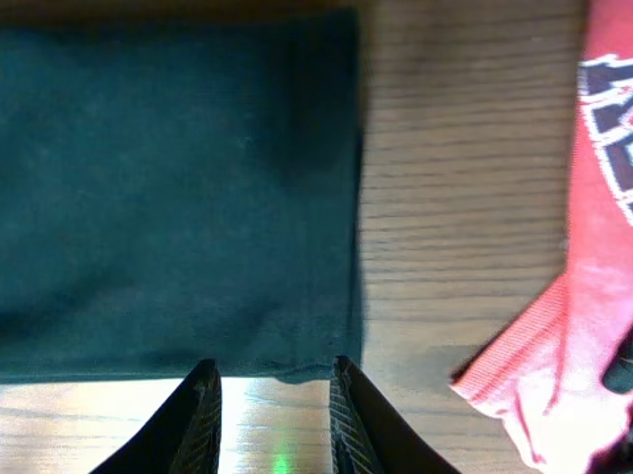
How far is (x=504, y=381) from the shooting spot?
212 millimetres

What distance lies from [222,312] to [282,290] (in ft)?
0.097

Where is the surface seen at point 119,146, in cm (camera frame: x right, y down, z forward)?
(-6.6, -3.0, 13.7)

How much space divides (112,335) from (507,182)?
174mm

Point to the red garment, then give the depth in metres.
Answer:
[608, 303], 0.178 metres

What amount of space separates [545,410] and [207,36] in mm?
232

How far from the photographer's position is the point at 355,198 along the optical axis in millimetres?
154

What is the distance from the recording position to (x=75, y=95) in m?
0.126

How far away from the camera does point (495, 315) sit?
0.193 meters

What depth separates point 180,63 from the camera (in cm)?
12.3

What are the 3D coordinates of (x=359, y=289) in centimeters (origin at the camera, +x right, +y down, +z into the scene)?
(1.7, 2.2, 18.0)

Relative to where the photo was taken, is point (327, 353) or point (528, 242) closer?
point (528, 242)

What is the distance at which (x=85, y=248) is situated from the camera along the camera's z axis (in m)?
0.159

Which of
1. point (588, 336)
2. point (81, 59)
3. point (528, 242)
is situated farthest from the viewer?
point (588, 336)

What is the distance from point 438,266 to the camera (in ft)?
0.574

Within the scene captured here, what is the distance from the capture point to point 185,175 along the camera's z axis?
0.475 feet

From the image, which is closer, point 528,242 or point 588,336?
point 528,242

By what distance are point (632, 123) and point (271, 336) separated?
15.0 cm
